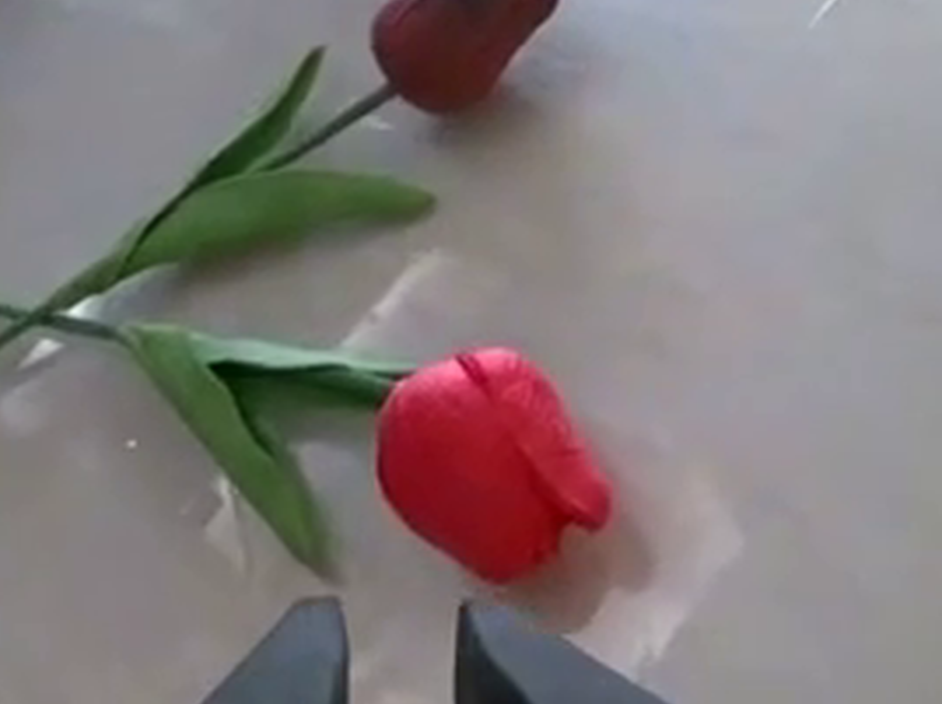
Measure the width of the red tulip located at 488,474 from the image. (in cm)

3.6 cm

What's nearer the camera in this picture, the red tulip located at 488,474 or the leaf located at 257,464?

the red tulip

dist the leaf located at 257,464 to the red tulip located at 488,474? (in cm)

7.2 cm

